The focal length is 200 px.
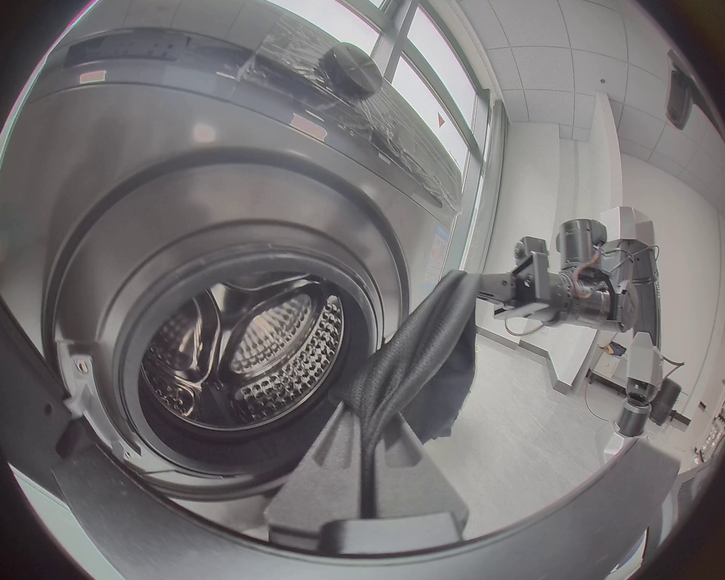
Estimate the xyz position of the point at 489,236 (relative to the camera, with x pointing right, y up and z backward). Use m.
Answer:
(1.412, 0.592, -1.902)

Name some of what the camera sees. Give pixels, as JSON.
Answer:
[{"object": "black garment", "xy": [424, 340]}]

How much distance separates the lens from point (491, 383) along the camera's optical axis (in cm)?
115.7

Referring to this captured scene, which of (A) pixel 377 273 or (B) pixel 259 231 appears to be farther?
(A) pixel 377 273

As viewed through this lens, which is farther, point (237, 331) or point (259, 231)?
point (237, 331)

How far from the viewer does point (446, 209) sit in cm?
30.7

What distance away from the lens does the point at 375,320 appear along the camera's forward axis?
27.9 centimetres

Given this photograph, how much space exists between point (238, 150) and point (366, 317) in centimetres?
22.7

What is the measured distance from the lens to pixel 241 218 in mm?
129

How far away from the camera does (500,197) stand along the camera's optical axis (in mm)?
1805

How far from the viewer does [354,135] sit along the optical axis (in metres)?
0.15

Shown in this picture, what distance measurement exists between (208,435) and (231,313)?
0.26 m

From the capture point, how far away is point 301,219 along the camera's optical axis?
163mm

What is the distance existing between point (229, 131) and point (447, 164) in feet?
1.05

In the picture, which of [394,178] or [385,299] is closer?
[394,178]

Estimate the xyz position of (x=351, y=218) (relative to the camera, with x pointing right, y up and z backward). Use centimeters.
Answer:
(-1.1, 7.4, -19.5)

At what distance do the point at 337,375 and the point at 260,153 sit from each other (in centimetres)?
34.4

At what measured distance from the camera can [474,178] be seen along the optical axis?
1722 millimetres
